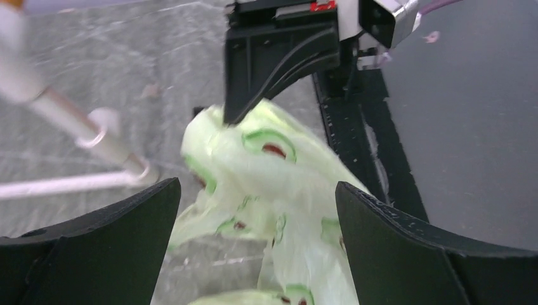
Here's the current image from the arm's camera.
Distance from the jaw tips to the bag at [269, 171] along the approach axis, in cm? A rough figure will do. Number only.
5
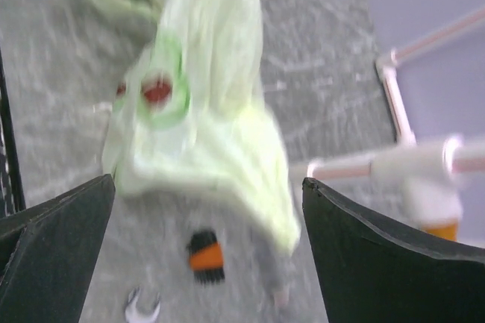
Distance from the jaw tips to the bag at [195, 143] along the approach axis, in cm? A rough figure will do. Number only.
5
